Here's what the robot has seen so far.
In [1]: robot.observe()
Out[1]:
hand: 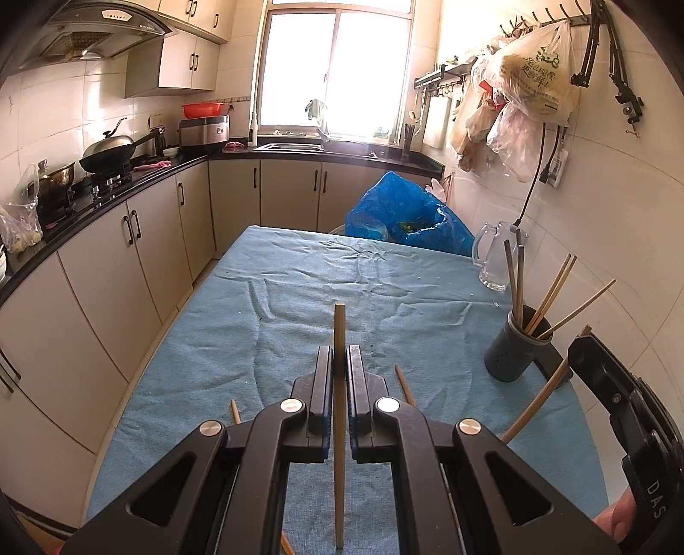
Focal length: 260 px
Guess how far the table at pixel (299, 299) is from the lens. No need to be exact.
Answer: around 44 cm
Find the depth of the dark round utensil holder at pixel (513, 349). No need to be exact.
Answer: around 31 cm
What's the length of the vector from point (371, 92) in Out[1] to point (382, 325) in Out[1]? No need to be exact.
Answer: around 196 cm
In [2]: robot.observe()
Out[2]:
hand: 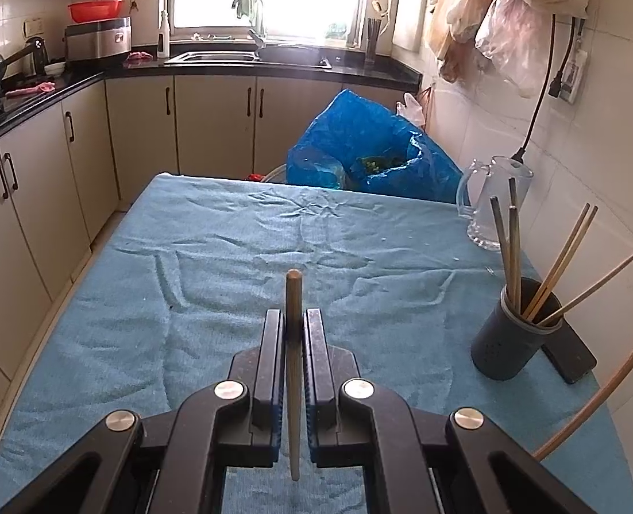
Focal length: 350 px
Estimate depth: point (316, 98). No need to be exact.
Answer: around 141 cm
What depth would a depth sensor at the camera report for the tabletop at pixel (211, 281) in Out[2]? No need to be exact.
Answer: around 43 cm
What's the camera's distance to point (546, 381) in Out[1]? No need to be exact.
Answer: around 33 cm
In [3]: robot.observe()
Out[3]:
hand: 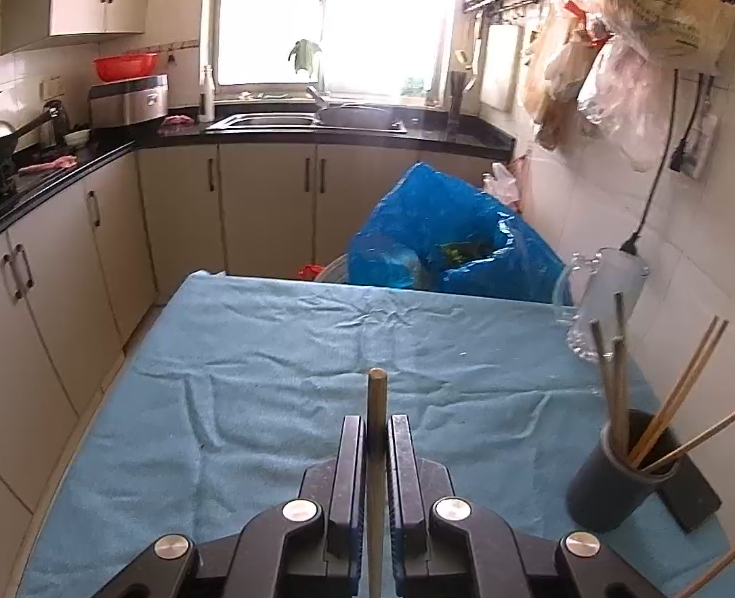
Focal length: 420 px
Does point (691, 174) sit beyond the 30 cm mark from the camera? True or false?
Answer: true
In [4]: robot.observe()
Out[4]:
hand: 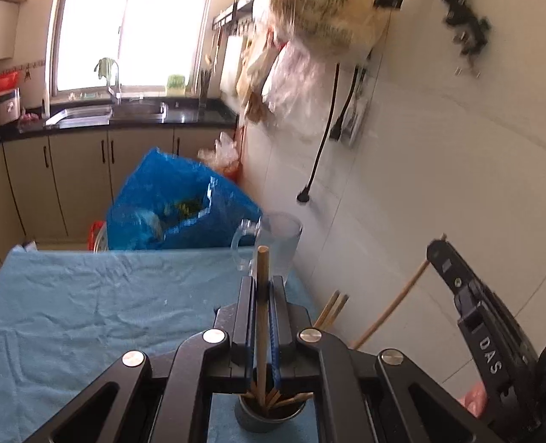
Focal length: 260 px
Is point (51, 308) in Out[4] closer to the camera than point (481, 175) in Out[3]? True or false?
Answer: true
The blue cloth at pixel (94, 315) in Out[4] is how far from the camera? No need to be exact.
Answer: around 37 cm
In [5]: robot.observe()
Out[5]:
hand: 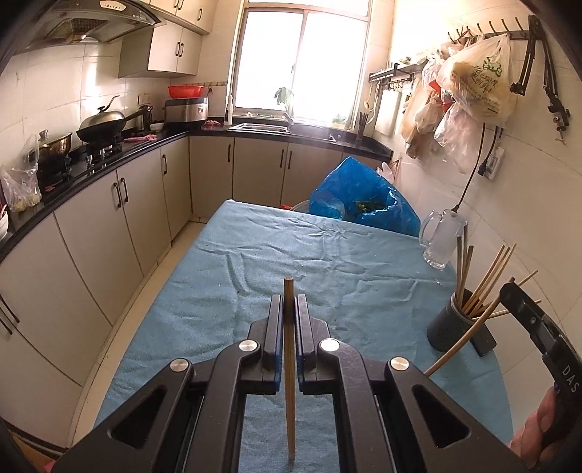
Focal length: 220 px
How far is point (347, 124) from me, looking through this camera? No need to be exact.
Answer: around 178 cm
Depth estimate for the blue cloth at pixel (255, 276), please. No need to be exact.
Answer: around 41 cm
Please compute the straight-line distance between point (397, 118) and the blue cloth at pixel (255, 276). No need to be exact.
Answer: around 147 cm
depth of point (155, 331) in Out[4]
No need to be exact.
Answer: around 39 cm
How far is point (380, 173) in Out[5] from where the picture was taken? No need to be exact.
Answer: around 120 cm
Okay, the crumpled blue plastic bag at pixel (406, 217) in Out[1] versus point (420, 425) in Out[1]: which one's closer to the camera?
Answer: point (420, 425) in Out[1]
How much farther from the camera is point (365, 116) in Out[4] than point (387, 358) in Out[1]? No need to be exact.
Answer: 14 cm
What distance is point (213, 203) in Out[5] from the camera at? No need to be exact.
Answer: around 168 cm
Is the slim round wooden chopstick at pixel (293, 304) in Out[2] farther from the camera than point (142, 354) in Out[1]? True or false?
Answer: false
